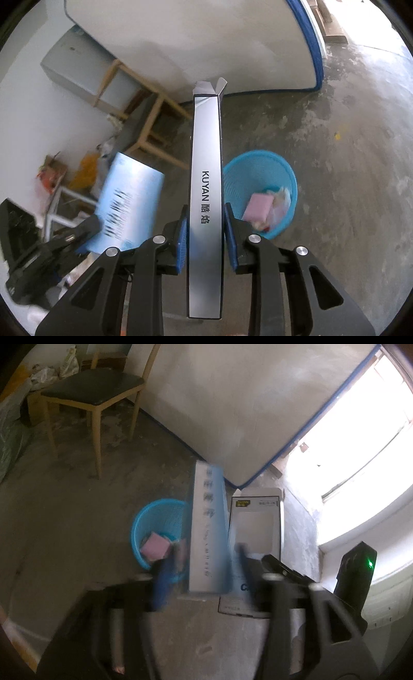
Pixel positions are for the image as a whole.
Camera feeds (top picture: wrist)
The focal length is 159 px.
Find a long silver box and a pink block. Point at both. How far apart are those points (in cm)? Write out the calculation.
Long silver box: at (206, 181), depth ≈ 10.9 cm
Pink block: at (258, 209), depth ≈ 51.7 cm
Gap across the image ≈ 22.3 cm
Depth gap = 51.7 − 10.9 = 40.8 cm
Distance = √(gap across the image² + depth gap²) = √(22.3² + 40.8²) = 46.5 cm
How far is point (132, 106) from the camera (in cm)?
105.1
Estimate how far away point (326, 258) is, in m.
0.331
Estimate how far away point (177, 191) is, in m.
0.954
